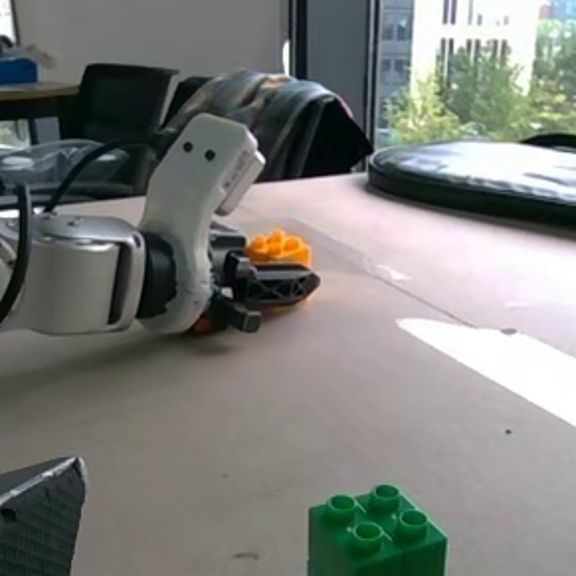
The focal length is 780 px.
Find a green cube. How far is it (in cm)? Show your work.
Location: (375, 551)
Endpoints: (309, 574), (442, 574)
Span in pixels = 442 - 309 = 133 px
Physical span ≈ 4.1 cm
Distance from the camera = focal length × physical span / span in pixels = 780 × 4.1 / 133 = 24.0 cm
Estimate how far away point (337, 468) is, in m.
0.331
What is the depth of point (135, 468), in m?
0.329
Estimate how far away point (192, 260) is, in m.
0.424
